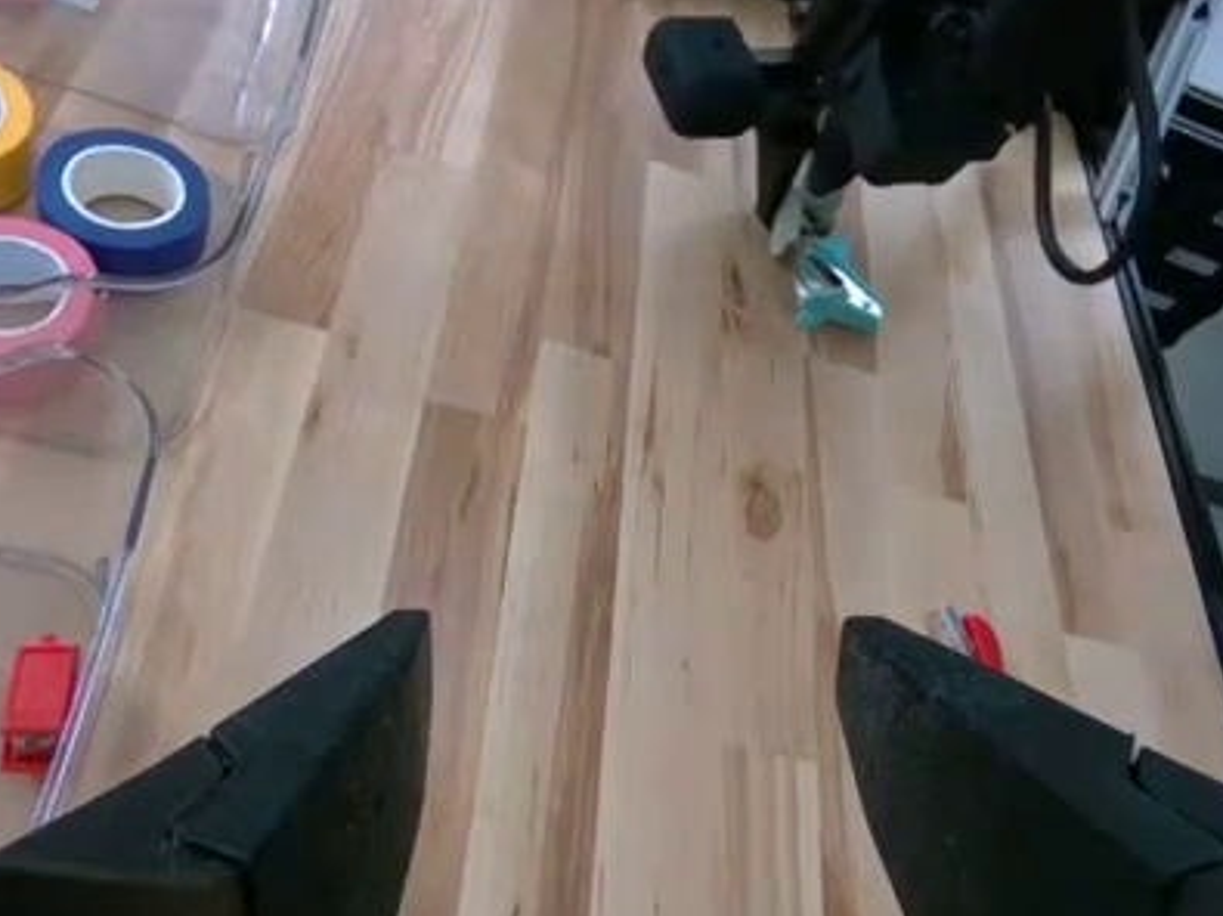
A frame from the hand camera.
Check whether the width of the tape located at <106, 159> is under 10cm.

yes

